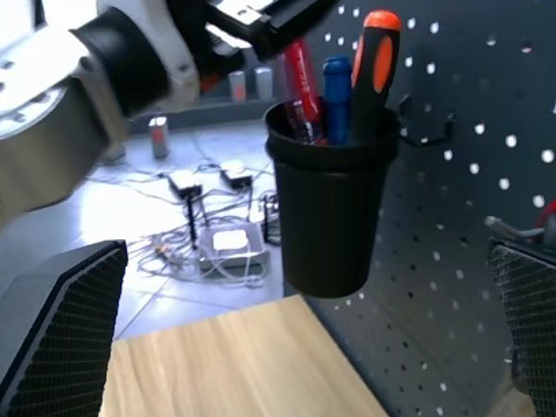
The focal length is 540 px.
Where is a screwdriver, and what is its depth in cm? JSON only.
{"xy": [383, 25], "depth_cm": 29.1}
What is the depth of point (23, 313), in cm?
7.2
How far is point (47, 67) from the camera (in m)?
0.208
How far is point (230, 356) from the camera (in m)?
0.552
